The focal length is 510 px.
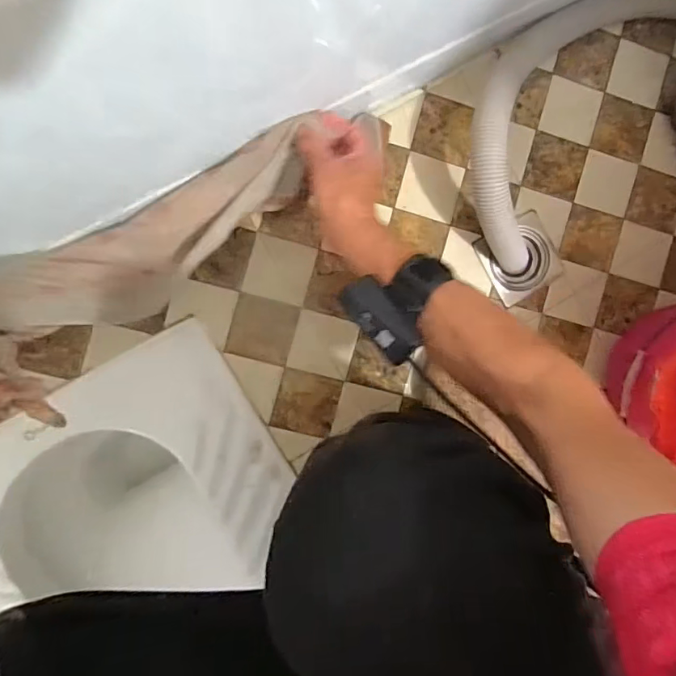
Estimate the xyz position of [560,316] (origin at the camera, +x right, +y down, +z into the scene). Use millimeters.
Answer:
(281, -29, 601)

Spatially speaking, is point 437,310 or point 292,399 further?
point 292,399

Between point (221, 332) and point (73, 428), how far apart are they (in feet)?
0.625

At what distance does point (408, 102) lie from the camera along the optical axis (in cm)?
56.8

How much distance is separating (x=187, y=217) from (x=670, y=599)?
480 mm

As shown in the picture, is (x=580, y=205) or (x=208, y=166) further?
(x=580, y=205)

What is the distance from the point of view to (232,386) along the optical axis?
623mm

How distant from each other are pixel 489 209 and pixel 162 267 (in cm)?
33.9

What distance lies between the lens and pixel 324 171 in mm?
449

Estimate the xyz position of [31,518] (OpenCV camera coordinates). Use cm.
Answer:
(-35.6, 20.8, 68.1)

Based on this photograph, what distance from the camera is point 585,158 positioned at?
1.869ft

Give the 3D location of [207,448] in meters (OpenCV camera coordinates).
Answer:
(-0.147, 0.124, 0.634)

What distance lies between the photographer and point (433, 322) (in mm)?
387

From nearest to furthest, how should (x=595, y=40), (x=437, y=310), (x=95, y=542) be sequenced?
1. (x=437, y=310)
2. (x=595, y=40)
3. (x=95, y=542)

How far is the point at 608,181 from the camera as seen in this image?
1.893 ft

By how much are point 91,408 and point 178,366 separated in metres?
0.105

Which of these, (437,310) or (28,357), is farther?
(28,357)

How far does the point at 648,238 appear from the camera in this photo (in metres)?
0.583

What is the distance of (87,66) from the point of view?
260mm

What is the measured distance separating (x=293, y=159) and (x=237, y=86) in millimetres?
139

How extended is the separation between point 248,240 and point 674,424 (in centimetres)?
47.6

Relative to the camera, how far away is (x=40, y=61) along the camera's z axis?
0.240 meters

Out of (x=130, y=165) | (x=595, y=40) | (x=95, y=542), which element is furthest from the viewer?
(x=95, y=542)
